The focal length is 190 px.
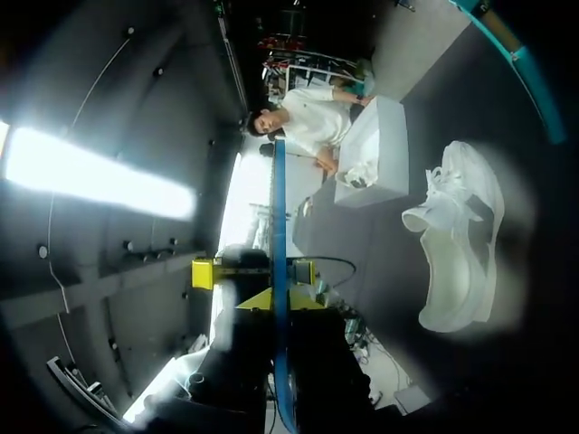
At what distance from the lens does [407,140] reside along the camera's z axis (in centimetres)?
40.1

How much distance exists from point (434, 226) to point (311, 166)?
526.6 cm

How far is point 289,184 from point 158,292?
4110mm

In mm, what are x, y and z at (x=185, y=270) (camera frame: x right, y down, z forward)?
(-2239, 1188, 3885)

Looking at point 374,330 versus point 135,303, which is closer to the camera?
point 374,330

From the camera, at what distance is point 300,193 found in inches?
203.88

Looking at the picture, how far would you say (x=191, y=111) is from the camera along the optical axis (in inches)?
114.83

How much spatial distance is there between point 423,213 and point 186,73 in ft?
11.764

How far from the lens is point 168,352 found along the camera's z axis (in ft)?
9.637

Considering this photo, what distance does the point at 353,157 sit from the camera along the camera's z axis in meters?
0.702

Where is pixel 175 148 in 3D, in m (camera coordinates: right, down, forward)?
(-1.923, -1.261, 2.877)

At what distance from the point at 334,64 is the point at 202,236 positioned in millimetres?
4829

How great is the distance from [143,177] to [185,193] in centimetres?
138.9

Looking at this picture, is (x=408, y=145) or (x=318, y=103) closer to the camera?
(x=408, y=145)

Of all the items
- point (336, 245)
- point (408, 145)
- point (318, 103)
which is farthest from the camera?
point (318, 103)

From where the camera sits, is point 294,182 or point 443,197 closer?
point 443,197

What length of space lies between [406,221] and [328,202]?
112.1cm

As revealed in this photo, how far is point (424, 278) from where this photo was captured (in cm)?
29.4

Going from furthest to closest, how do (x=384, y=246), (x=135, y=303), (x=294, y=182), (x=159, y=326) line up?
(x=294, y=182), (x=159, y=326), (x=135, y=303), (x=384, y=246)

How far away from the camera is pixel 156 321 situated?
2699mm

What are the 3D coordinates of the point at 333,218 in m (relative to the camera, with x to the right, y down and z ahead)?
(0.297, -0.005, 1.114)

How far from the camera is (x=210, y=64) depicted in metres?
2.527

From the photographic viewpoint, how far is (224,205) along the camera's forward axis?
474.6 cm
